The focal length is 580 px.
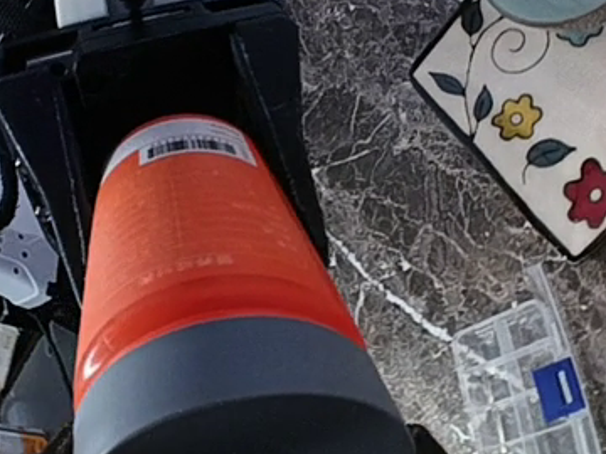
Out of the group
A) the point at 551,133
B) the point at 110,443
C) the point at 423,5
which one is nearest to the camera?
the point at 110,443

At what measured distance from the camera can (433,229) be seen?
0.41m

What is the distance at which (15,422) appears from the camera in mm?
835

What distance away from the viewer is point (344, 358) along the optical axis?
7.8 centimetres

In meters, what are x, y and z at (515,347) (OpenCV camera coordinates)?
(0.131, 0.075, 0.336)

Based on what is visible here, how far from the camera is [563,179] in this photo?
13.06 inches

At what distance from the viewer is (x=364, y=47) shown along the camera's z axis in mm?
505

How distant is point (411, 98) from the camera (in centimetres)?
45.1

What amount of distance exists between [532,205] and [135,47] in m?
0.26

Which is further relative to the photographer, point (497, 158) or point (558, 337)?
point (497, 158)

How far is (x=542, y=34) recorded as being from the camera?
0.36 meters

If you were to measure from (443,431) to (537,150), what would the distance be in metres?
0.19

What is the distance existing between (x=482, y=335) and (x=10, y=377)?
85.3 centimetres

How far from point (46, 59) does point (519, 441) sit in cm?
31.8

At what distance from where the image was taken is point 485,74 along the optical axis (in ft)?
1.29

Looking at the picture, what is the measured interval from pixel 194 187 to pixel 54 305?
0.45 m

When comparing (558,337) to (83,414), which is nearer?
(83,414)

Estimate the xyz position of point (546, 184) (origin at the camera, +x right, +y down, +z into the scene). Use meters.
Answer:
(0.152, -0.024, 0.338)

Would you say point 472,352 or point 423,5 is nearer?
point 472,352

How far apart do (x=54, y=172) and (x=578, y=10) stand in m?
0.31

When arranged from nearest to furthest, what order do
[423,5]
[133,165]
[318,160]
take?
1. [133,165]
2. [423,5]
3. [318,160]

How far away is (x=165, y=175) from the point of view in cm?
11.8

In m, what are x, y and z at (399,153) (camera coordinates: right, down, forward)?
(0.076, -0.056, 0.447)
